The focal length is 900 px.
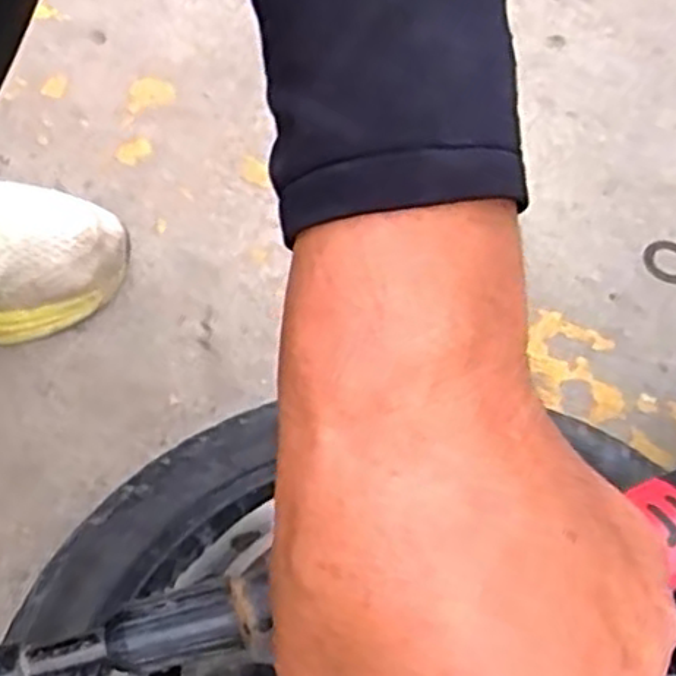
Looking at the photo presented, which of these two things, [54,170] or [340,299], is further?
[54,170]

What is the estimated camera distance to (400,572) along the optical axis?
175 millimetres

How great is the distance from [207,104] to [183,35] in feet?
0.291

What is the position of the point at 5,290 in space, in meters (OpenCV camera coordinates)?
(-0.198, -0.028, 0.527)

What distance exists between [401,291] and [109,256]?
0.421m

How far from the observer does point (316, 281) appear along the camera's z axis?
6.90 inches

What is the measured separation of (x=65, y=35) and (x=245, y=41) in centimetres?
14.8

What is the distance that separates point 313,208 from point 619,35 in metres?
0.730

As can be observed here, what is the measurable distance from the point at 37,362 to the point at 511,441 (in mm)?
436

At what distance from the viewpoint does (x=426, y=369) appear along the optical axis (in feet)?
0.568

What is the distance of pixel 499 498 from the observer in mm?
179

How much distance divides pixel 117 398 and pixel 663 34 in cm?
59.3

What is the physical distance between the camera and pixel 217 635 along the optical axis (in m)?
0.321

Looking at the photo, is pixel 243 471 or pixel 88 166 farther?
pixel 88 166

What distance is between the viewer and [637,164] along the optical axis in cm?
71.9

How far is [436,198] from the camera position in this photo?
174mm

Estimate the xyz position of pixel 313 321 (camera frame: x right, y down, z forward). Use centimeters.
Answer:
(-0.5, -0.3, 17.6)

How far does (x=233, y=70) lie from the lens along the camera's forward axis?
0.713m

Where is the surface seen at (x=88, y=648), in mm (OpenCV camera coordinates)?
(-90, 113, 324)

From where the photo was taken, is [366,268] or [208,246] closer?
[366,268]

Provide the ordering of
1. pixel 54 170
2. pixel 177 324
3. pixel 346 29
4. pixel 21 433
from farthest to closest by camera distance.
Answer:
1. pixel 54 170
2. pixel 177 324
3. pixel 21 433
4. pixel 346 29

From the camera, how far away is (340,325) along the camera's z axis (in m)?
0.172

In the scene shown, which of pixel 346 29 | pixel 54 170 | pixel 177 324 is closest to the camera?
pixel 346 29
